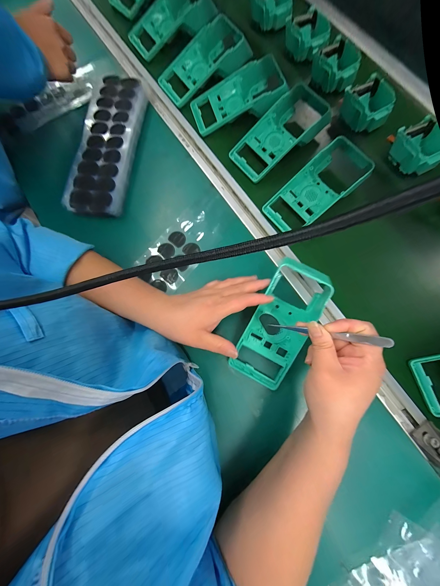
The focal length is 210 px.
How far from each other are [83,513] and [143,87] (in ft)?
2.009

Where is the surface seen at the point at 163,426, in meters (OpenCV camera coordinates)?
(-0.046, 0.108, 0.169)

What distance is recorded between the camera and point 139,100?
0.395 meters

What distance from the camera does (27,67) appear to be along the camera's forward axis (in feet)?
0.979

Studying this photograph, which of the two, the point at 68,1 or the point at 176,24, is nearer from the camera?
the point at 176,24

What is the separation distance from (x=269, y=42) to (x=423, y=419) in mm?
812

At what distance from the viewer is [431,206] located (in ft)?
1.282

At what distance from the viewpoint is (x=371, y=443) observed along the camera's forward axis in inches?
13.52

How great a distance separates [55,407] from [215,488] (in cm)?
15.4

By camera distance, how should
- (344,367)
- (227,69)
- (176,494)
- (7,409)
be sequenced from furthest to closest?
(227,69) → (344,367) → (176,494) → (7,409)

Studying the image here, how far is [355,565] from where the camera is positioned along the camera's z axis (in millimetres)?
271

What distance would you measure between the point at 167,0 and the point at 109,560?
2.765ft

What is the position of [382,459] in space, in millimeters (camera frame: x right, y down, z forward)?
(253, 259, 327)

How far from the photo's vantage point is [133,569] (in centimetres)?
13.5

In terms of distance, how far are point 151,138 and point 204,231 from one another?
229mm

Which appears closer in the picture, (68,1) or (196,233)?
(196,233)

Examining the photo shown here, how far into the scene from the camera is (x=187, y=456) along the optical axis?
0.177 meters

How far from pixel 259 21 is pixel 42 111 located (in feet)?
1.655

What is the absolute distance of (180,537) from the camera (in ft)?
0.529

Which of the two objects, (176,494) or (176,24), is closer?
(176,494)

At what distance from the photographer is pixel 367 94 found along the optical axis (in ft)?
1.322

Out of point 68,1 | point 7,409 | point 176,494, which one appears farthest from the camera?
point 68,1

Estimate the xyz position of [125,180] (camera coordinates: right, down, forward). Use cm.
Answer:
(-17.0, -20.4, 38.0)
